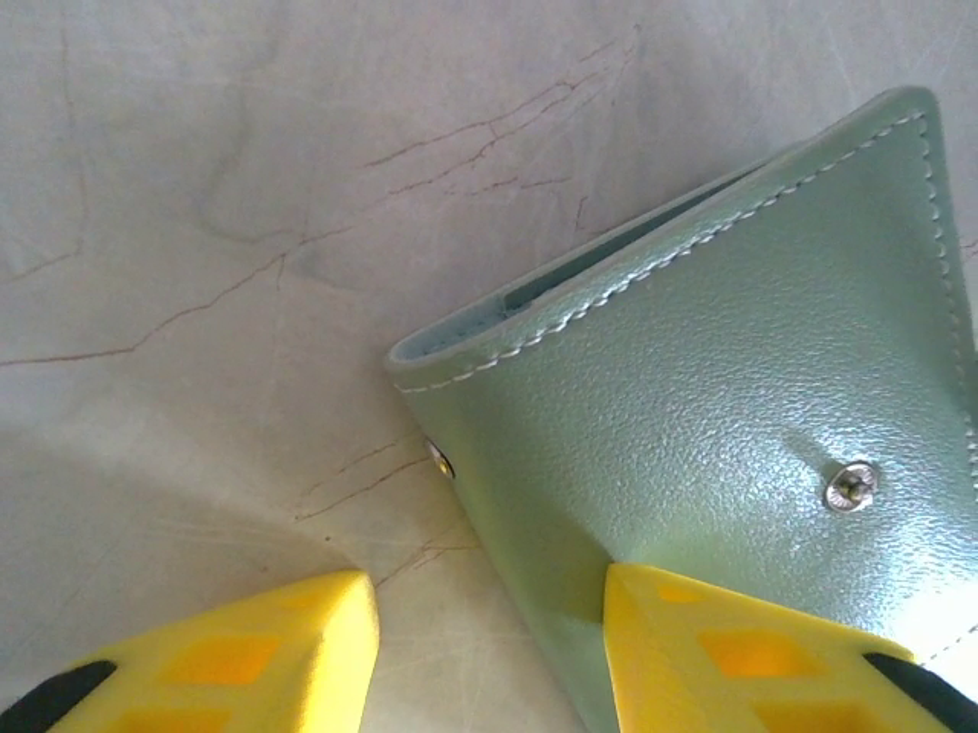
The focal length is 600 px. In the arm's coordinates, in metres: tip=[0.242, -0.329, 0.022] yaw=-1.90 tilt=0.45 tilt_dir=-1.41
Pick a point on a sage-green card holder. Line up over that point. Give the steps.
Sage-green card holder: pixel (663, 400)
Spot straight below the gripper: (470, 574)
Gap right in the picture ≈ 0.019 m
Gap up in the picture ≈ 0.034 m
Picture right, in the arm's axes = (cos(yaw), sin(yaw)) = (cos(-1.90), sin(-1.90)) = (-0.323, -0.946)
Picture up, in the arm's axes = (-sin(yaw), cos(yaw)) = (0.946, -0.323)
Move = gap right * picture right + gap up * picture up = 0.019 * (-0.323, -0.946) + 0.034 * (0.946, -0.323) = (0.026, -0.029) m
Goal = tip + move = (0.242, -0.329) + (0.026, -0.029) = (0.268, -0.358) m
Length of the move = sqrt(0.026^2 + (-0.029)^2) = 0.039 m
Lined up before the move (within 0.02 m)? 0.039 >= 0.02, so no
